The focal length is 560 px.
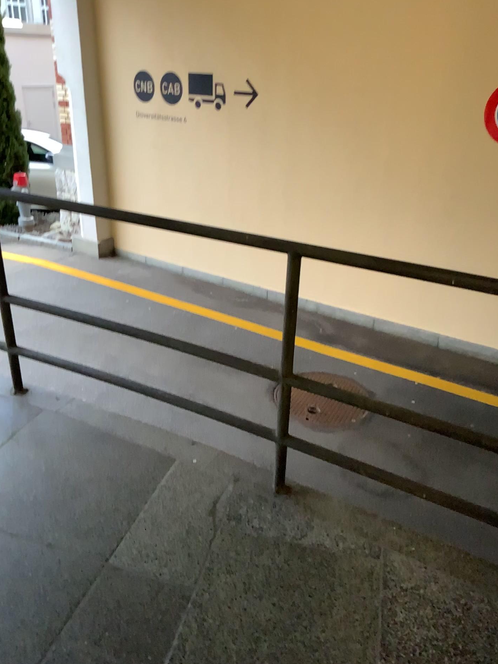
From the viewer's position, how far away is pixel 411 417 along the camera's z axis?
169 centimetres

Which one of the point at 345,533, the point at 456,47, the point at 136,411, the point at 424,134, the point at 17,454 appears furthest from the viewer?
the point at 424,134

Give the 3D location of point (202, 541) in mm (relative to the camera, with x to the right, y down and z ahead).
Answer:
(-152, 680, 1827)

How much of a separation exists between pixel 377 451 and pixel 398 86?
9.96 feet

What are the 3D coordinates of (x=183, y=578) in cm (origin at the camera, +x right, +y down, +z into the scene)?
(-20, 74, 170)

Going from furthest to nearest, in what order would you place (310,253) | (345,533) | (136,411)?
(136,411) > (345,533) > (310,253)

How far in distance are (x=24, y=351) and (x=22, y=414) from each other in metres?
0.30

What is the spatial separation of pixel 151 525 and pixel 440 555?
3.12 ft

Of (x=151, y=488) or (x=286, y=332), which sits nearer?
(x=286, y=332)

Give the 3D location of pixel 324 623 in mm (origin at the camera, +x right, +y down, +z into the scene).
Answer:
(209, 814, 1577)

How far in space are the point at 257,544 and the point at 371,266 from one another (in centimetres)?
96

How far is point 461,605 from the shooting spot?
165 cm

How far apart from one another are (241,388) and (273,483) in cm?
236

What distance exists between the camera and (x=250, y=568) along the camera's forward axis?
5.70 feet

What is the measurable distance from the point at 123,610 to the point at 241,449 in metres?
1.90

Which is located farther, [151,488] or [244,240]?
[151,488]

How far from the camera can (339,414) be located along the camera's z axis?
418cm

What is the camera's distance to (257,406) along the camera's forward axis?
423cm

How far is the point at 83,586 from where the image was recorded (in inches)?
65.3

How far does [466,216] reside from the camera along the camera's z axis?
4685mm

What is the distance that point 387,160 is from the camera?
4.93 metres

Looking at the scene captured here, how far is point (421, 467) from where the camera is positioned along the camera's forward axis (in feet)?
11.5

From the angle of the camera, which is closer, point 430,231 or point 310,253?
point 310,253
